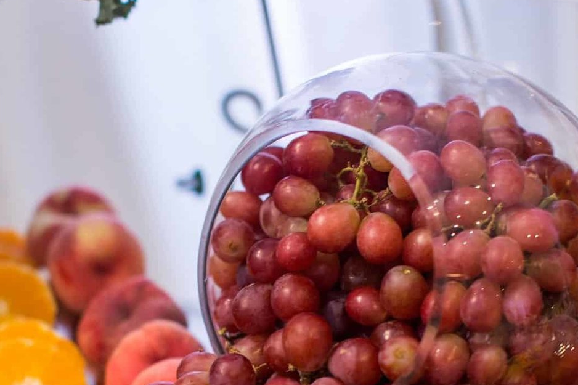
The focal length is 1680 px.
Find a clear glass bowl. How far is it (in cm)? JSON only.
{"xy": [475, 209], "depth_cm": 75.9}
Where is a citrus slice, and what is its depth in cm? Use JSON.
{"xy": [14, 376], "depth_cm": 101.4}
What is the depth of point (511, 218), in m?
0.761
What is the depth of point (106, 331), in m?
1.084
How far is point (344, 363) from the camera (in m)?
0.764
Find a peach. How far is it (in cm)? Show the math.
Location: (122, 315)
Edges: (77, 342), (164, 291)
Size in pixels = √((164 - 77)² + (342 - 291)²) = 101 px
True size ≈ 6.6 cm
Depth = focal length · true size / size in pixels = 1680 · 6.6 / 101 = 109.8 cm
